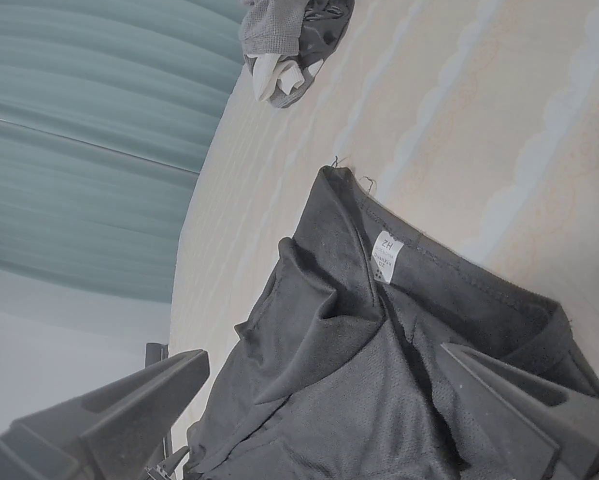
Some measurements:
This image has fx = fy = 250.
How far away from the viewer does the spot at (126, 319) sit? Give it in centimeters. Roughly is fine.
Approximately 221 cm.
How far is the spot at (383, 296) from where the picture was taken? Give it in centimeters. Roughly is fine.
Maybe 13 cm.
Range to the spot at (361, 105)? Give it in centimeters. Roughly is fine.
Close to 20 cm.
What's nearer the camera in this picture, the spot at (216, 142) or the spot at (152, 97)?
That would be the spot at (216, 142).
From this vantage point, how far off is the spot at (458, 369)? Give it in centimeters. Roughly is fine.
I'd estimate 7 cm.
Work out how far the spot at (184, 278) is from the camera's viewpoint. Give it in centimeters. Roughly is fine.
Estimated at 96 cm.
How far is the spot at (361, 105) to the spot at (152, 97)? Give it in centimeters. Roughly is fine.
Around 159 cm.
